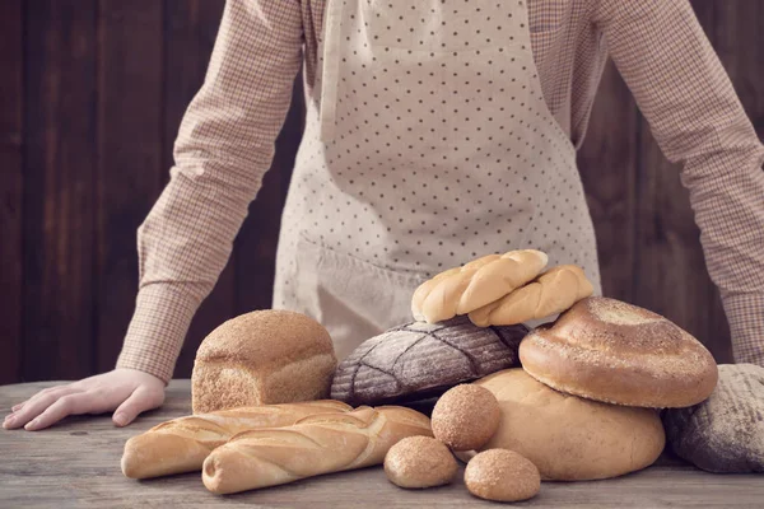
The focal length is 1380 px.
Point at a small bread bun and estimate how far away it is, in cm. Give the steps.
Location: (502, 476)
Endpoints: (465, 471), (540, 481)
Span in pixels = sqrt((540 - 465)**2 + (481 - 471)**2) = 76 px
Real span ~ 8.1 cm
Depth = focal length * real span / span in pixels = 1380 * 8.1 / 76 = 147.1 cm
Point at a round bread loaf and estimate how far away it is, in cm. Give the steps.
Location: (619, 355)
Endpoints: (525, 340), (716, 373)
Span in pixels = sqrt((716 - 525)**2 + (373 - 340)**2) = 194 px
Real span ~ 22.0 cm
Depth = focal length * real span / span in pixels = 1380 * 22.0 / 194 = 156.5 cm
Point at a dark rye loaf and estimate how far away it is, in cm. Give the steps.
Location: (423, 362)
Endpoints: (334, 382), (527, 331)
Span in pixels = sqrt((527 - 334)**2 + (382 - 331)**2) = 200 px
Real span ~ 24.4 cm
Depth = focal length * real span / span in pixels = 1380 * 24.4 / 200 = 168.4 cm
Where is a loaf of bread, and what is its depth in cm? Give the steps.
Location: (310, 447)
Endpoints: (203, 475), (427, 419)
Span in pixels = sqrt((427 - 203)**2 + (475 - 419)**2) = 231 px
Real span ~ 25.8 cm
Depth = focal length * real span / span in pixels = 1380 * 25.8 / 231 = 154.1 cm
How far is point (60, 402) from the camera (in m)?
1.812
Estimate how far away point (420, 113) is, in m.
2.141
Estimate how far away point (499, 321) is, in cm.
166.9
